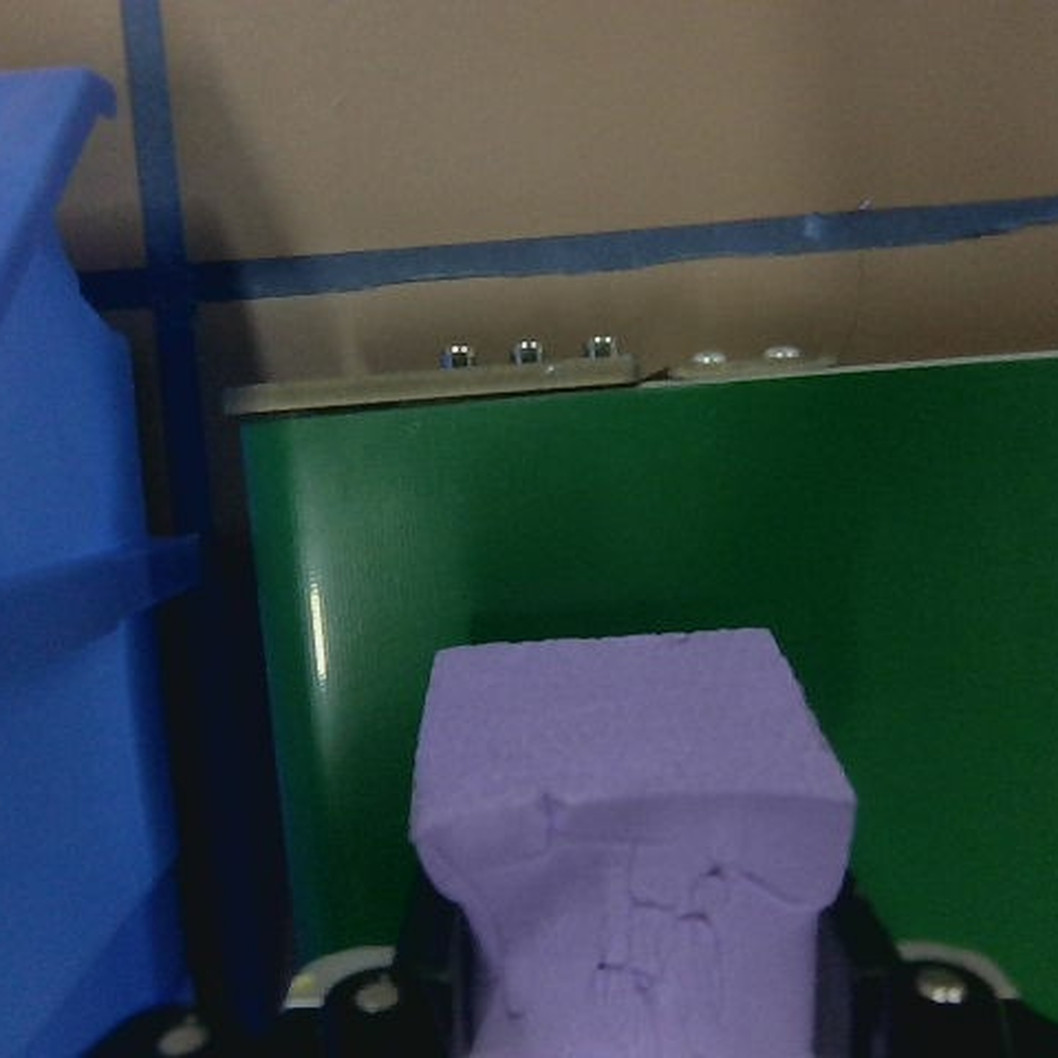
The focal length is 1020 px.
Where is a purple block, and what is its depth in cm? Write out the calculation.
Pixel: (635, 803)
Edge pixels: (415, 844), (847, 844)
Span in the image = 847 - 415 = 432 px
Real span ≈ 5.5 cm
Depth = focal length × real span / span in the image = 1020 × 5.5 / 432 = 13.0 cm
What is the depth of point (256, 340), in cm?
26.1
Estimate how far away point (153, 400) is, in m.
0.26
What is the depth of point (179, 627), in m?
0.27
